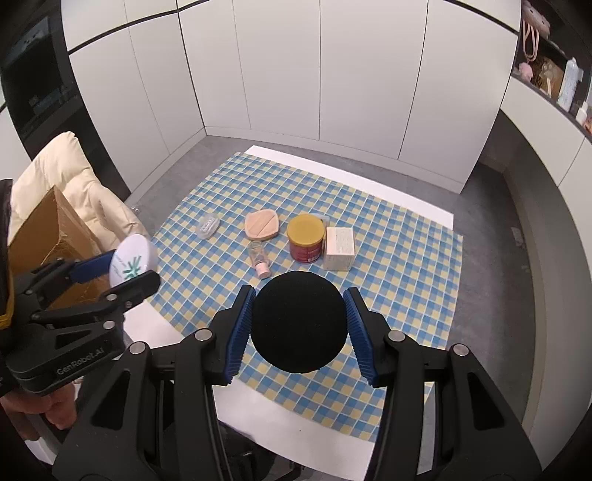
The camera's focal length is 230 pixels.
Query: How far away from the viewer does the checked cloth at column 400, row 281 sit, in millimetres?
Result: Estimated at 345 mm.
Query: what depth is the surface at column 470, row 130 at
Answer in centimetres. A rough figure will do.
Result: 79 cm or so.
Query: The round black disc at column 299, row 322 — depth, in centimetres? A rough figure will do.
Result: I'd say 11 cm.
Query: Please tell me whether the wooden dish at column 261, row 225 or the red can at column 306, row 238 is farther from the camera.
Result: The wooden dish is further away.
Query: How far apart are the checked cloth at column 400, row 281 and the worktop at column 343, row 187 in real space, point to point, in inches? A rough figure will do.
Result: Roughly 9 in.
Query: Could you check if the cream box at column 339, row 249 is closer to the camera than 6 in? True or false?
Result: False.
